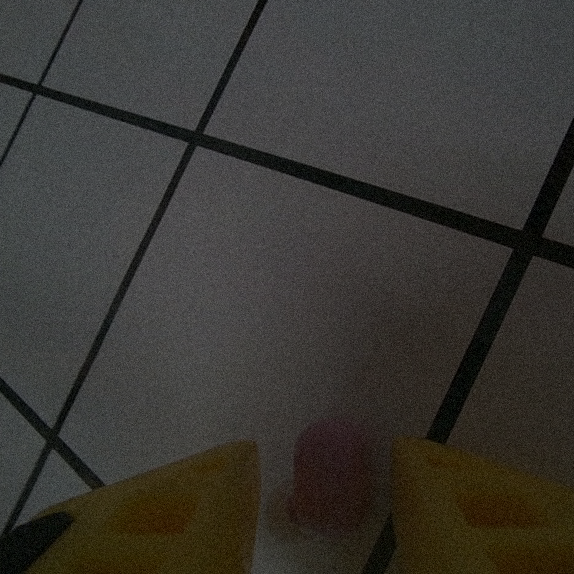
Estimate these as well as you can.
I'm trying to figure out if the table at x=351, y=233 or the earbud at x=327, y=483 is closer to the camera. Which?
earbud
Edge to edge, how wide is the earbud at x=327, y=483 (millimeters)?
15
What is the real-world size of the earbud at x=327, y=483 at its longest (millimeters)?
21
